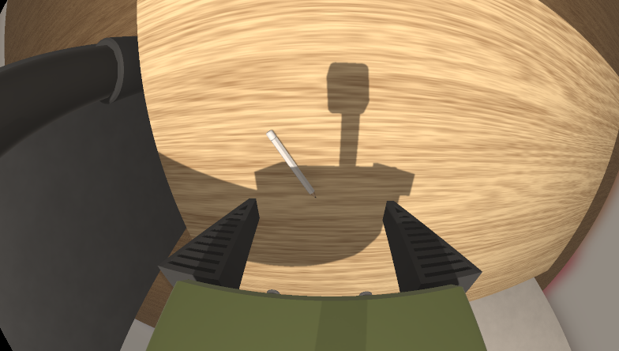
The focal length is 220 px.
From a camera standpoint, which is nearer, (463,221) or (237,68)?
(237,68)

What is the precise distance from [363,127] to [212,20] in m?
0.194

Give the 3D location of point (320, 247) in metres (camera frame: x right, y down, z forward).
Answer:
(0.015, 0.106, 0.310)

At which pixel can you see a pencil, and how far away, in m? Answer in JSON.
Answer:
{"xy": [290, 162], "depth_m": 0.235}

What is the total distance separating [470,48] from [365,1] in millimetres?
124

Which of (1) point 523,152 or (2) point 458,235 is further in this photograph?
(2) point 458,235

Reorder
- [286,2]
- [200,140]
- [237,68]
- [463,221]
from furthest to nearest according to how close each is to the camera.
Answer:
[463,221]
[200,140]
[237,68]
[286,2]

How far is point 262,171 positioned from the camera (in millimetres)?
252

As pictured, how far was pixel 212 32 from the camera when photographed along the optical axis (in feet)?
0.571

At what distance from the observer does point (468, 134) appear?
21.0cm

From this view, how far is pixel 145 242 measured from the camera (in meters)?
0.529

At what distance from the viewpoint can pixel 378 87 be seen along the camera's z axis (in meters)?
0.196

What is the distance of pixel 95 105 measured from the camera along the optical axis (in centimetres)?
33.4

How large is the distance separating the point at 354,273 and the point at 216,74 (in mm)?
349

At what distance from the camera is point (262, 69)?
0.636ft

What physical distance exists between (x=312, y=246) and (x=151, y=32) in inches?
14.02

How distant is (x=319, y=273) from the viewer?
1.127ft

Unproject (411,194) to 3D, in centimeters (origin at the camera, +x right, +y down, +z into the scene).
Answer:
(12.9, 2.5, 25.6)
